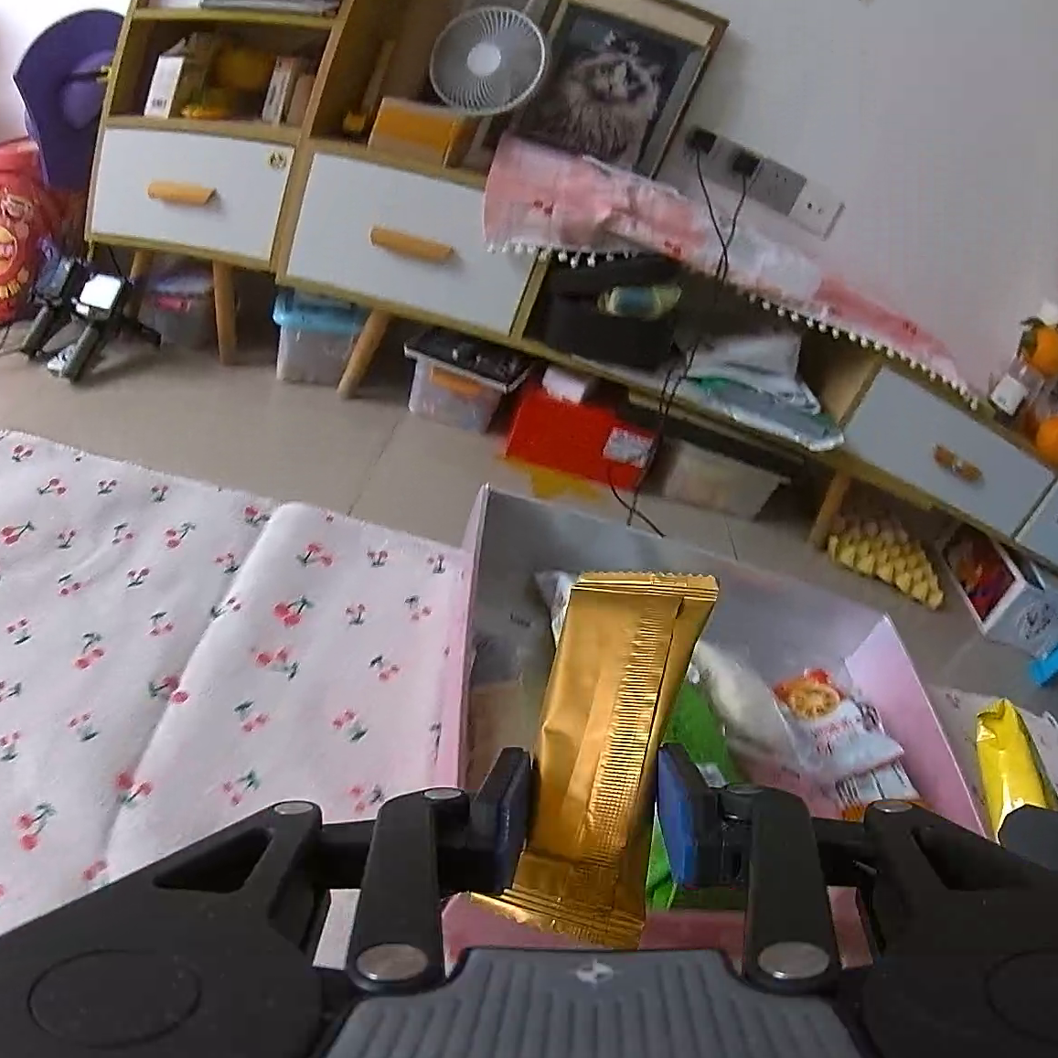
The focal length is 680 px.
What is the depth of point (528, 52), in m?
0.751
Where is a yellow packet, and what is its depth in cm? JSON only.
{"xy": [630, 632], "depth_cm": 15.3}
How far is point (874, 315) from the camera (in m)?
0.959
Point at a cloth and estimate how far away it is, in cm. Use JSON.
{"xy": [112, 661], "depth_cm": 21.8}
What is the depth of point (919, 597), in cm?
124.7
